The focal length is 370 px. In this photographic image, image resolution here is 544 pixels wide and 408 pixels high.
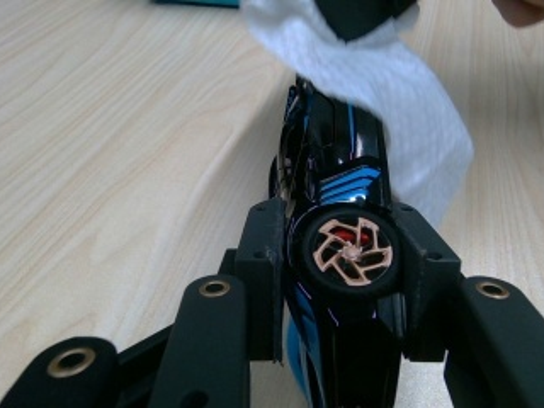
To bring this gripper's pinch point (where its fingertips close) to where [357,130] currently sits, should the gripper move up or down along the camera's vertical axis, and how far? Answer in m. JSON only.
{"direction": "up", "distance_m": 0.027}

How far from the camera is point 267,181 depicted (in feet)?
0.585

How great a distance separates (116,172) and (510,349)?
17.9 centimetres

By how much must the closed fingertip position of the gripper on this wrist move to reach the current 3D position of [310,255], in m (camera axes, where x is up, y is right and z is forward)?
(-0.004, -0.009, -0.034)

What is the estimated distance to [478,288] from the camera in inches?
2.58

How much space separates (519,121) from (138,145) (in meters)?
0.212

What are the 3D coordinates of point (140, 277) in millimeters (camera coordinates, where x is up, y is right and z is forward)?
(-29, -52, 149)

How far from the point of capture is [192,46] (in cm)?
26.2

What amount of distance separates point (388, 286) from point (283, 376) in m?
0.066

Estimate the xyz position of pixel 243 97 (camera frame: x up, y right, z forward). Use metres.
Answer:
(0.064, -0.016, 0.222)

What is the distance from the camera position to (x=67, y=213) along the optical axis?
0.172m

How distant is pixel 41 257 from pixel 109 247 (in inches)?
1.06

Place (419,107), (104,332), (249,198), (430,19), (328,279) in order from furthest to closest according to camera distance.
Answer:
(430,19) > (249,198) > (104,332) > (419,107) > (328,279)

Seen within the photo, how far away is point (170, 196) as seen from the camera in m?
0.176

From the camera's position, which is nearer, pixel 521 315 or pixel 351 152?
pixel 521 315

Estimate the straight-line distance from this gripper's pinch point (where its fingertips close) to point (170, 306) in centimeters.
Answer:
6.9

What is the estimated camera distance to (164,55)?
25.6 cm

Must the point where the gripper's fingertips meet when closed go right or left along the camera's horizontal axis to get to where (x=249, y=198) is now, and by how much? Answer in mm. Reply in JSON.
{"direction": "left", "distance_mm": 28}

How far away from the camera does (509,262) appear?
0.145m

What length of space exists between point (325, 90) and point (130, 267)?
108 mm

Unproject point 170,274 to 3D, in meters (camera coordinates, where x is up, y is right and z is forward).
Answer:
(-0.028, -0.040, 0.150)

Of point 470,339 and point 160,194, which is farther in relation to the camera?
point 160,194

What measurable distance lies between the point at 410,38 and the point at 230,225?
0.203 m

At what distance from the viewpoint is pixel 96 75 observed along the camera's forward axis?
9.57 inches

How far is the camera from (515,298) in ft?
0.206

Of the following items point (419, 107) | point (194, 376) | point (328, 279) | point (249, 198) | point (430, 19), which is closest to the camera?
point (194, 376)

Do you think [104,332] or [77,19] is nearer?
[104,332]
